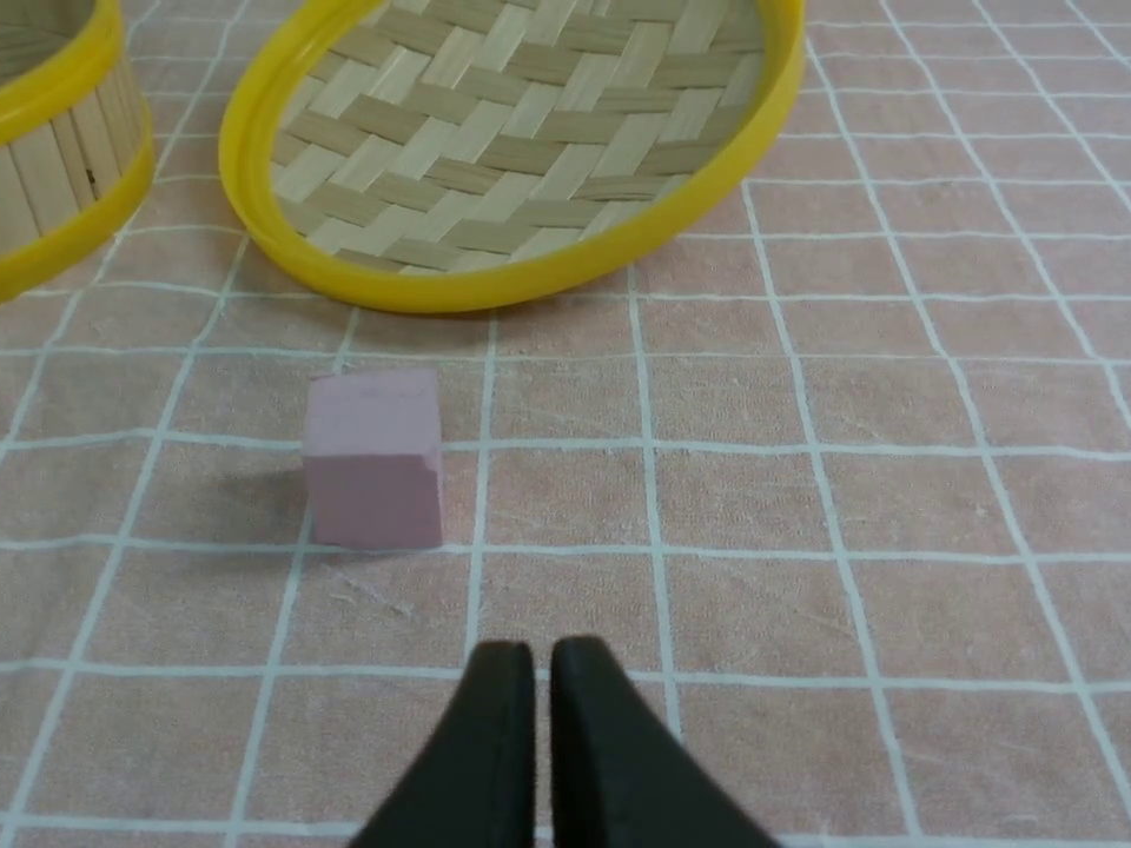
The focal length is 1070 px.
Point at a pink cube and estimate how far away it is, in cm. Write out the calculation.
Pixel: (370, 408)
Edges: (369, 372), (375, 549)
Span in the image = √((375 - 369)² + (549 - 372)²) = 177 px
Actual span ≈ 4.9 cm
Depth = focal length · actual span / span in the image = 1070 · 4.9 / 177 = 29.6 cm
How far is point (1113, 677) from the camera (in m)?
0.262
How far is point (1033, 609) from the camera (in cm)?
27.8
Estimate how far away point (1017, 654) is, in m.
0.268
